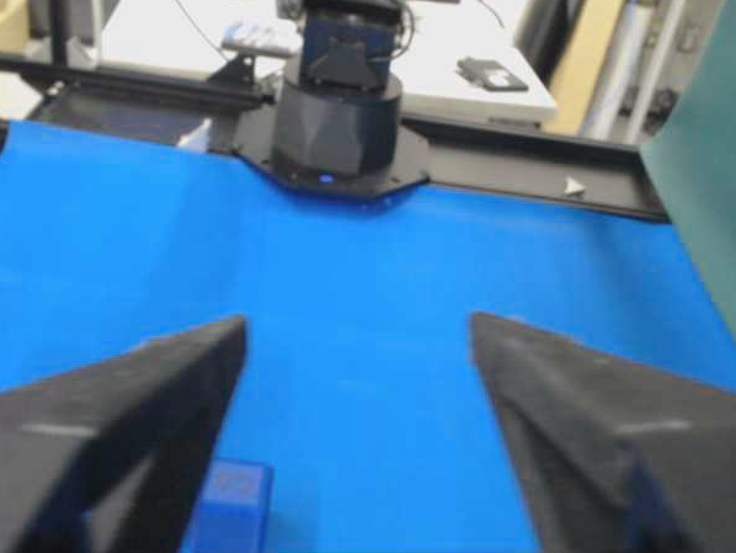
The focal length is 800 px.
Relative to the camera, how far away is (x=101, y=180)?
0.720m

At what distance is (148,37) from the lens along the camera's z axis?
1160 mm

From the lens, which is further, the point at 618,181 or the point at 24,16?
the point at 24,16

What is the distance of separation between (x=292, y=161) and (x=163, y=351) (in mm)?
666

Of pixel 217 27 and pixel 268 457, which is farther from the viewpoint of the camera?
pixel 217 27

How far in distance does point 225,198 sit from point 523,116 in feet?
1.939

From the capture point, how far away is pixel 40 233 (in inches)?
25.21

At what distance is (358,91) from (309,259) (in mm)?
185

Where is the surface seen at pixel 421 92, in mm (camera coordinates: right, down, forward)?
(76, -261, 1141)

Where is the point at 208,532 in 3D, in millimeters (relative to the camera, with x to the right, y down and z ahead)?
(-86, 139, 431)

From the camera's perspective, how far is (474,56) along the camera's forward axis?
1306mm

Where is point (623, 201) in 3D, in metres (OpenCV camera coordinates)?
(0.275, -0.081, 0.861)

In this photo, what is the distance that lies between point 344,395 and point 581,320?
234 mm

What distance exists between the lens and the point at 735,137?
0.754 meters

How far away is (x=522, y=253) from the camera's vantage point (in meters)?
0.742

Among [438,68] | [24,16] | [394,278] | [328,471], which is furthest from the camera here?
[24,16]

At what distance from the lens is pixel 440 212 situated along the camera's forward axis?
77.8cm

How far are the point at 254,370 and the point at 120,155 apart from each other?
1.030 feet

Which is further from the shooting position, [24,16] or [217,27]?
[24,16]

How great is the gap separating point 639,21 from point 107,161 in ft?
7.198

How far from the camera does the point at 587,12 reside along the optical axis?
2.466 m

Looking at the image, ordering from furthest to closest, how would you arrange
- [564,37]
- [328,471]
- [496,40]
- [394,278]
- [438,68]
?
[564,37] > [496,40] > [438,68] > [394,278] > [328,471]

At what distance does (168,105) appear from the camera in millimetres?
875
